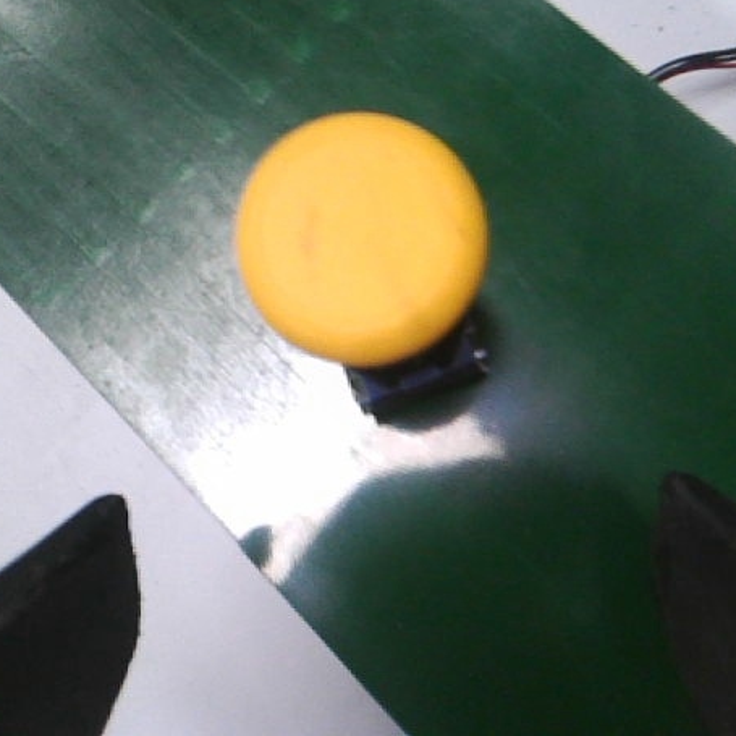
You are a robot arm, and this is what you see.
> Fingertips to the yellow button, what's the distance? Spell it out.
five centimetres
